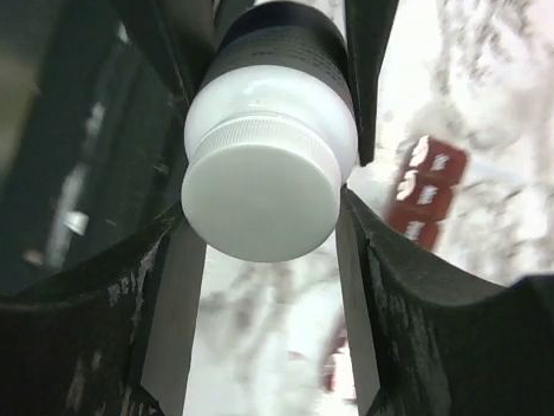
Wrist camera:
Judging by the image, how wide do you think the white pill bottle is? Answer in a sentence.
The white pill bottle measures 0.048 m across.

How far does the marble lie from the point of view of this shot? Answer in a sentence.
The camera sees the marble at a depth of 0.379 m.

